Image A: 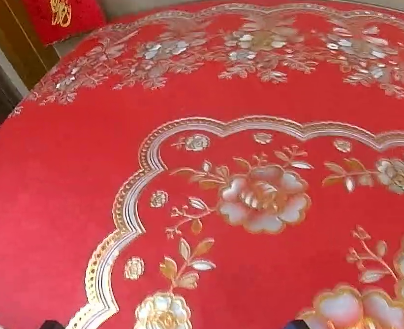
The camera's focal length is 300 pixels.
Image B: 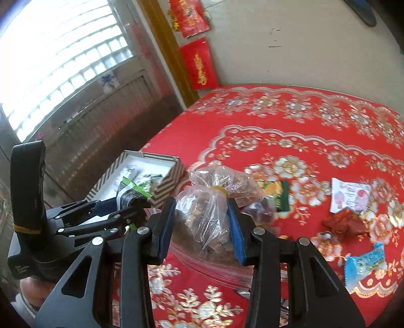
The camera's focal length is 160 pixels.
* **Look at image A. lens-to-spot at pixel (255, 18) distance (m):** 0.341
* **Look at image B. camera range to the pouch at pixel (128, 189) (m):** 0.174
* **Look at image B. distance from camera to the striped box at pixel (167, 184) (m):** 0.279
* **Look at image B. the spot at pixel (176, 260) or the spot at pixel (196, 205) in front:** spot at pixel (196, 205)
